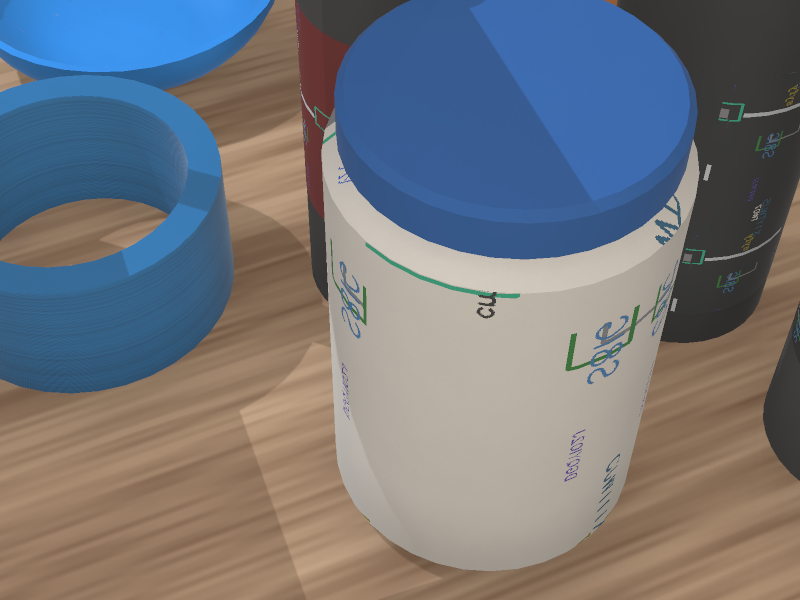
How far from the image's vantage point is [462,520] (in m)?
0.360

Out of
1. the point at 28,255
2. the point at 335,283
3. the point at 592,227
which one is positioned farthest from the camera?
the point at 28,255

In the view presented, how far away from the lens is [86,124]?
17.91 inches

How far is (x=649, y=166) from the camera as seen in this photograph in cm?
28.5

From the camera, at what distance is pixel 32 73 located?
48.6 centimetres

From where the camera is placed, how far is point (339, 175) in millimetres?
307

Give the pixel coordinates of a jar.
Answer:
[500, 267]

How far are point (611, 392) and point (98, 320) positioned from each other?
0.160m

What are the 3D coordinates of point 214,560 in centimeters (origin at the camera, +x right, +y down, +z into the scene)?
(-5.3, 7.5, 38.8)

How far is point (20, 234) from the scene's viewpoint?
47.0 cm

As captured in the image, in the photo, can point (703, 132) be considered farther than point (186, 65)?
No

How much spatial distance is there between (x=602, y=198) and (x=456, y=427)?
7.7 cm

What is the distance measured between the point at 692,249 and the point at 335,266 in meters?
0.133

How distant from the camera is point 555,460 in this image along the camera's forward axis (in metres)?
0.341

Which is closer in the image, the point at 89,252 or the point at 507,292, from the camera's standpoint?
the point at 507,292

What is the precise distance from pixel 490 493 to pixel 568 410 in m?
0.037

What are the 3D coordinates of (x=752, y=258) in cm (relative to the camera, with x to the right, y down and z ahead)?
(10.9, -1.3, 41.7)

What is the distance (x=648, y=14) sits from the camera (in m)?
0.359
